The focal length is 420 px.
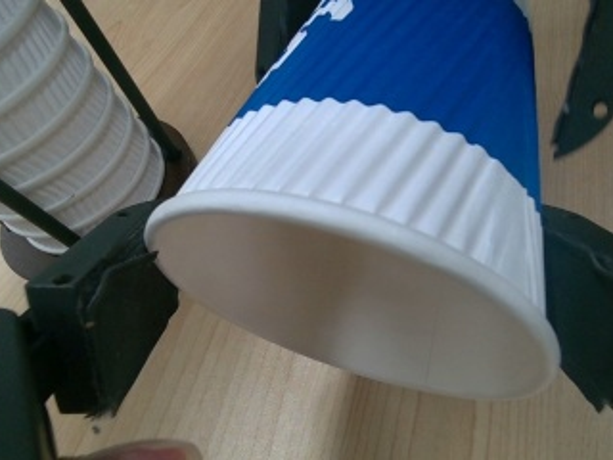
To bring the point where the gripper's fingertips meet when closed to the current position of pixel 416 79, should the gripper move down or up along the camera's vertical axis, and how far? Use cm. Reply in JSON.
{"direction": "up", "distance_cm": 2.9}

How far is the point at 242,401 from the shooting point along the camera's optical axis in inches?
6.22

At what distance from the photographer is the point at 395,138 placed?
52mm

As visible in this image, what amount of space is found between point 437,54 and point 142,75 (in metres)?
0.274

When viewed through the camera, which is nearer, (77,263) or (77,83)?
(77,263)

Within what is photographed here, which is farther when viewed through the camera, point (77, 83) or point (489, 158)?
point (77, 83)

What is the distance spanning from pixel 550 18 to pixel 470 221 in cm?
24.6

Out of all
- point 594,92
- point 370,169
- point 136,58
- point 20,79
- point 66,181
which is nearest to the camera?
point 370,169

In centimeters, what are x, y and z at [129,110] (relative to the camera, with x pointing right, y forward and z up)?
(-8.2, 19.3, 5.5)

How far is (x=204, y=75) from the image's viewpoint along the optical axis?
27.2cm

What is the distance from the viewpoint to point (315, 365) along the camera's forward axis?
159 mm

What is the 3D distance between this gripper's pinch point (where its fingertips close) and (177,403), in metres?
0.100

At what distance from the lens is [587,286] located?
2.47 inches

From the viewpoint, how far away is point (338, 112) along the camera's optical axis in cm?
5.5

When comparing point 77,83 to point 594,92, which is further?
point 77,83

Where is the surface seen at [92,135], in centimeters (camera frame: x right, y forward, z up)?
(-8.5, 16.7, 3.8)

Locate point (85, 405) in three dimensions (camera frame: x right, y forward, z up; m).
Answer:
(-0.038, 0.073, -0.030)

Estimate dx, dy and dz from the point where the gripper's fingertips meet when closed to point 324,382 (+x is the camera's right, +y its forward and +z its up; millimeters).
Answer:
(-5, 42, -49)

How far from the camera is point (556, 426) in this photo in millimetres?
131

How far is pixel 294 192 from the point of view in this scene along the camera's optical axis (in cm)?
4.9

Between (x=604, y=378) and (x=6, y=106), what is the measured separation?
0.577ft

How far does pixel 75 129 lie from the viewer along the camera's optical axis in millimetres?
161

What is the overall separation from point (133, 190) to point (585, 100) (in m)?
0.176

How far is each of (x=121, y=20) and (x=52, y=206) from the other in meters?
0.238

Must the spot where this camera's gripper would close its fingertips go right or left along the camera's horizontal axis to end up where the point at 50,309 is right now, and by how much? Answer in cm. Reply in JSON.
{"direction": "left", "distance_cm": 5.1}

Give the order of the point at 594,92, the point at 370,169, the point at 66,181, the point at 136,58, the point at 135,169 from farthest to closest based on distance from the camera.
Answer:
1. the point at 136,58
2. the point at 135,169
3. the point at 66,181
4. the point at 594,92
5. the point at 370,169
